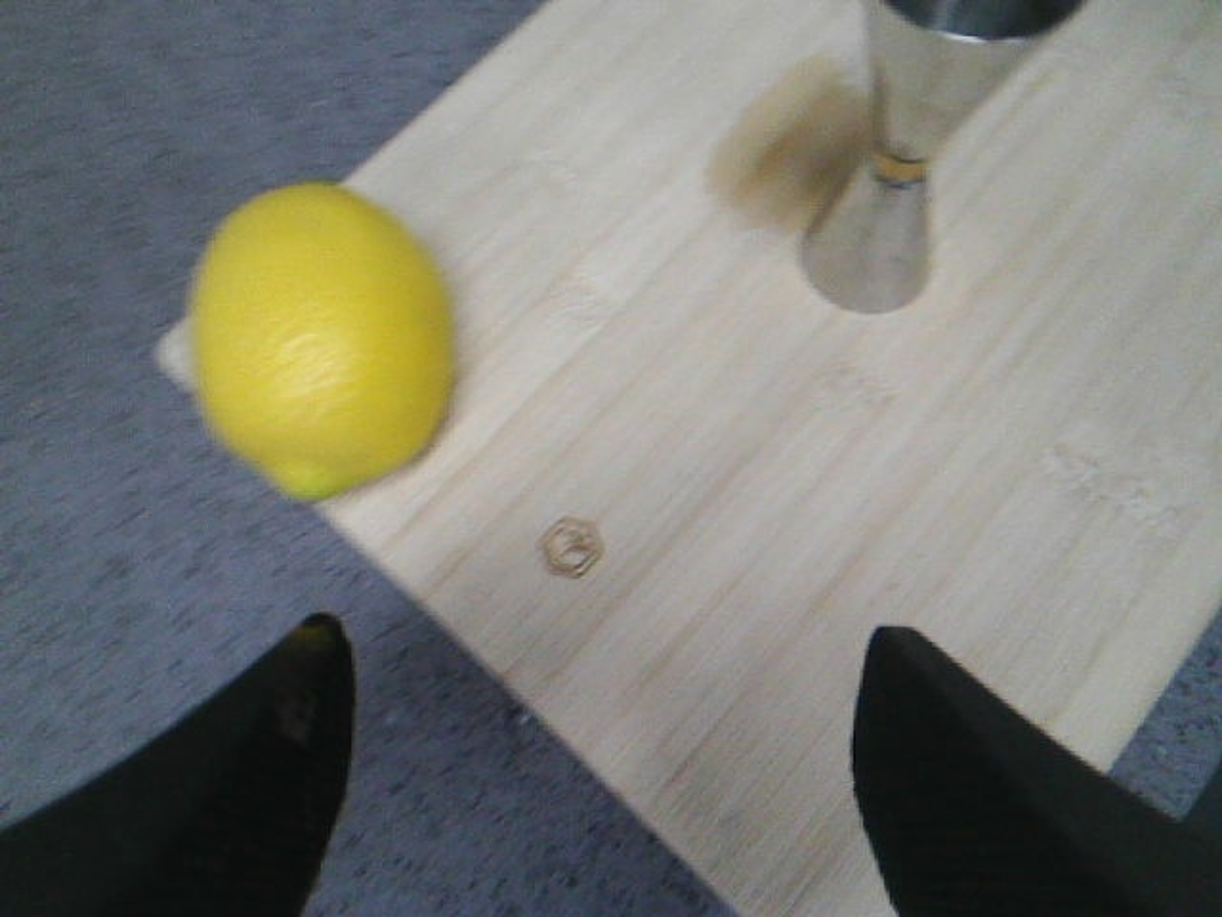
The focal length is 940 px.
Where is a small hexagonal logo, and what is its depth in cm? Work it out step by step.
Position in the image: (568, 551)
Opposite edges: (541, 548), (602, 548)
Apparent size = 602 - 541 = 61 px
Physical size ≈ 1.7 cm
Depth = focal length · physical size / apparent size = 940 · 1.7 / 61 = 26.2 cm
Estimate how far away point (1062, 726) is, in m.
0.245
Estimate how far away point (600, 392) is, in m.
0.280
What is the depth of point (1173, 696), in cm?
25.5
